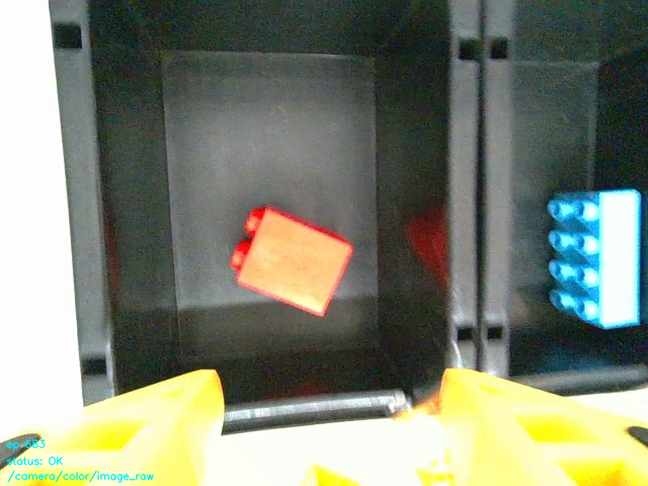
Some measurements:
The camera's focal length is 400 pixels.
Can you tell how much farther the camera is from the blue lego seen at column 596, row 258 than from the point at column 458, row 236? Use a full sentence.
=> Relative to the point at column 458, row 236, the blue lego seen at column 596, row 258 is further back by 6.4 cm.
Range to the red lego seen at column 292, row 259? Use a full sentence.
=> Relative to the camera, the red lego seen at column 292, row 259 sits at a depth of 16.2 cm.
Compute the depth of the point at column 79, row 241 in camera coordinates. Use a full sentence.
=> The point at column 79, row 241 has a depth from the camera of 10.6 cm.
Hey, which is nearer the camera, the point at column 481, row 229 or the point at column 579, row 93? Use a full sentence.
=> Between the point at column 481, row 229 and the point at column 579, row 93, the one more in the foreground is the point at column 481, row 229.
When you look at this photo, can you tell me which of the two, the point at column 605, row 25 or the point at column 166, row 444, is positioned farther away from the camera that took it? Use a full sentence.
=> When the point at column 605, row 25 and the point at column 166, row 444 are compared by camera distance, the farther is the point at column 605, row 25.
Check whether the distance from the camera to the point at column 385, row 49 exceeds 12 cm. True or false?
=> True.
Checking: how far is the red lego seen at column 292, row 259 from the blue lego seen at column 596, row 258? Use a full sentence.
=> The segment joining the red lego seen at column 292, row 259 and the blue lego seen at column 596, row 258 has a length of 14.7 cm.
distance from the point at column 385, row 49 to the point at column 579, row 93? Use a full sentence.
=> The straight-line distance between the point at column 385, row 49 and the point at column 579, row 93 is 11.2 cm.
